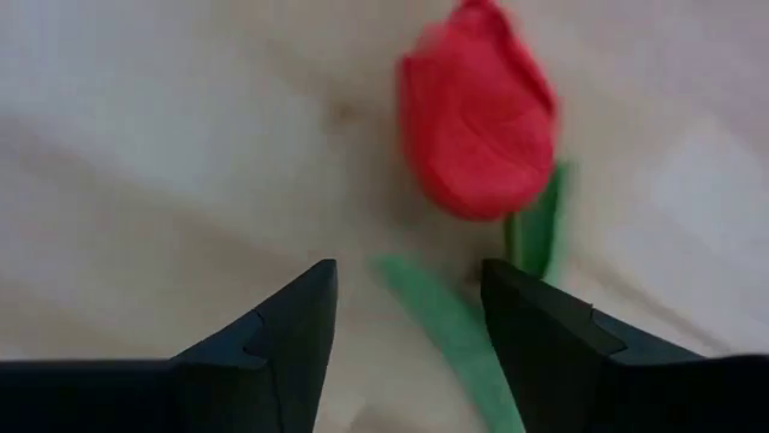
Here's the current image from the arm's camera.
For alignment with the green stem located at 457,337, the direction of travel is right.
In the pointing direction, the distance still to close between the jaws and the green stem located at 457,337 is 0.6 centimeters.
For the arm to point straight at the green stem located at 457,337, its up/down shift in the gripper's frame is 2.5 centimeters down.
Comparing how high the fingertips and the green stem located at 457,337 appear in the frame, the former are higher.
